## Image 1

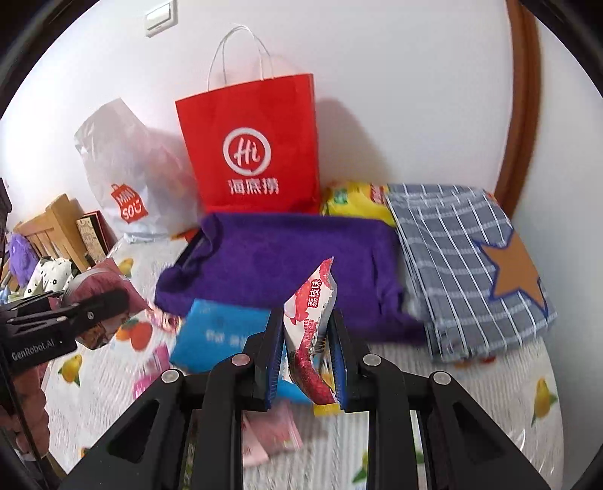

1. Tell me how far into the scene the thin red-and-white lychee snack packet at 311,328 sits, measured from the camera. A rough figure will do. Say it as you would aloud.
Four inches
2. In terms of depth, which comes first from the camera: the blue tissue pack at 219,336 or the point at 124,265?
The blue tissue pack at 219,336
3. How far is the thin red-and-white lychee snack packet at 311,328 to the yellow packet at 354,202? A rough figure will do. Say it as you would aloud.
Fourteen inches
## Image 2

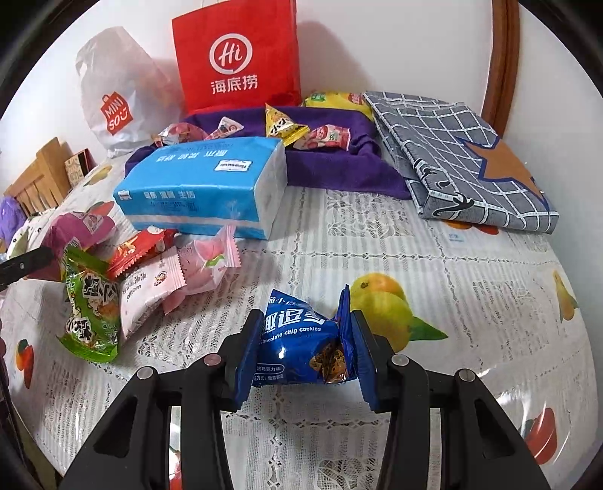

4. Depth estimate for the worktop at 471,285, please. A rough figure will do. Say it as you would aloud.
Six inches
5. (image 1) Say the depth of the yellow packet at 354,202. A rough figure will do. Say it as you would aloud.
Sixteen inches
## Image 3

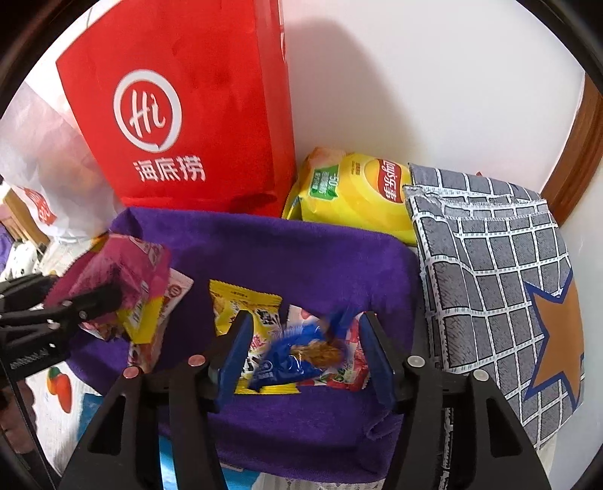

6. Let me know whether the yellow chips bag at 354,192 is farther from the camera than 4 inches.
Yes
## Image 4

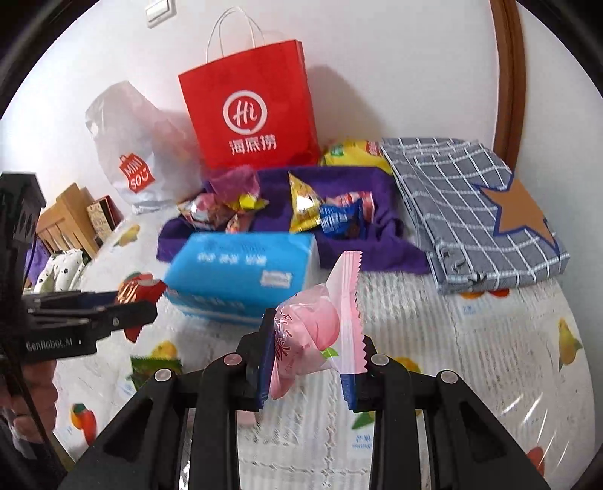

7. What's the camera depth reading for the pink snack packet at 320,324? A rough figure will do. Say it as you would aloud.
Four inches
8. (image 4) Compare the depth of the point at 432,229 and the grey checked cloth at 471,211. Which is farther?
The grey checked cloth at 471,211
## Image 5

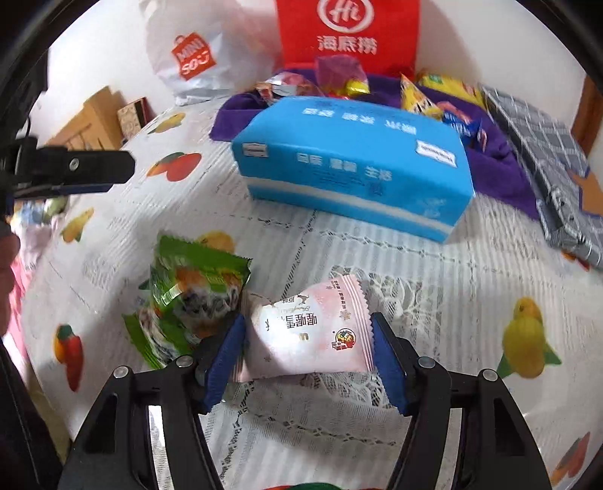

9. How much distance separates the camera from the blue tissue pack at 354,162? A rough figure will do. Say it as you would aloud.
Five inches
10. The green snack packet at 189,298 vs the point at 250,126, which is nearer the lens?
The green snack packet at 189,298
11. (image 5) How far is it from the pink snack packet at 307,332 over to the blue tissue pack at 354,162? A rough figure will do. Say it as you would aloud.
Four inches
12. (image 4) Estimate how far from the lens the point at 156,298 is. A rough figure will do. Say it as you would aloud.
Six inches
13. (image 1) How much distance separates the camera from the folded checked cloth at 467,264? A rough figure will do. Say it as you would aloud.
Twelve inches
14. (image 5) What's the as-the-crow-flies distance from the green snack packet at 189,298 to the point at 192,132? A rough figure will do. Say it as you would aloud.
Twelve inches
